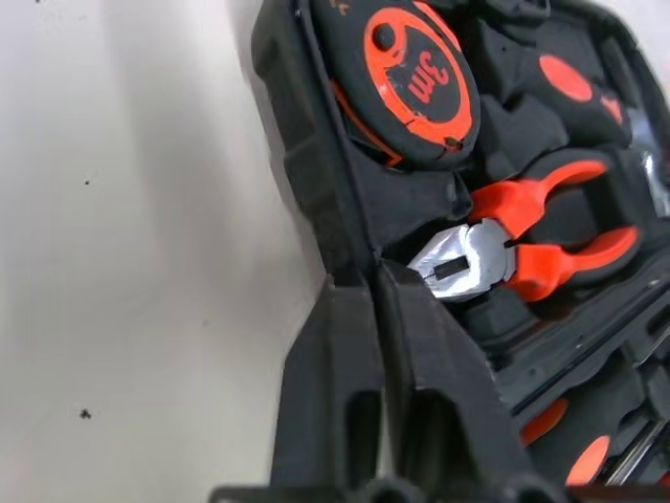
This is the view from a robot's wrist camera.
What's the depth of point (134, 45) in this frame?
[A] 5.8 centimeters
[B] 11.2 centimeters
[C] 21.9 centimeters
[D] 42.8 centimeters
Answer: [B] 11.2 centimeters
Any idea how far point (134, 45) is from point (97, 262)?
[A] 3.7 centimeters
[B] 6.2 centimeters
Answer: [B] 6.2 centimeters
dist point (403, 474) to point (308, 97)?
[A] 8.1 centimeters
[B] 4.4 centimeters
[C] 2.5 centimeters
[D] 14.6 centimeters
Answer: [A] 8.1 centimeters
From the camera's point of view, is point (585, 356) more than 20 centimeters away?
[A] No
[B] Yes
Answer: [A] No
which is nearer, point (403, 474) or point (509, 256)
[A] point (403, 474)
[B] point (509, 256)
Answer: [A] point (403, 474)
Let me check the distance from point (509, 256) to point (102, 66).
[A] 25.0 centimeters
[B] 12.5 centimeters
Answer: [B] 12.5 centimeters
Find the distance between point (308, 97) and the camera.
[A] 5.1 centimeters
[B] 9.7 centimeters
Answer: [B] 9.7 centimeters
